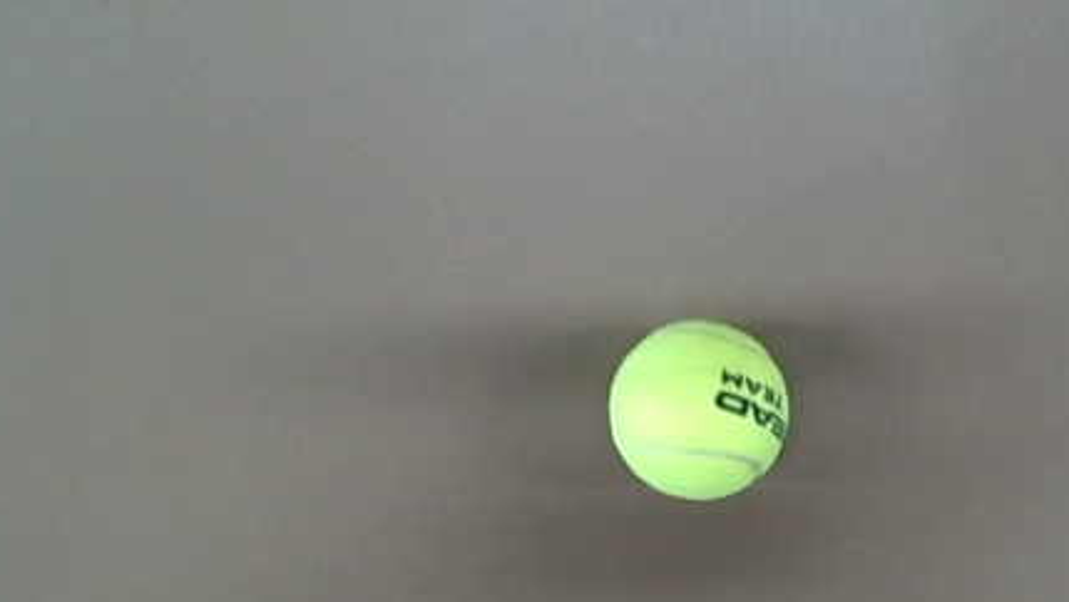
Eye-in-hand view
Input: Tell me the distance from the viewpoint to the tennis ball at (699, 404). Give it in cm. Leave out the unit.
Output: 32.7
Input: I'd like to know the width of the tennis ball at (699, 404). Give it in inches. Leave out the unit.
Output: 2.4
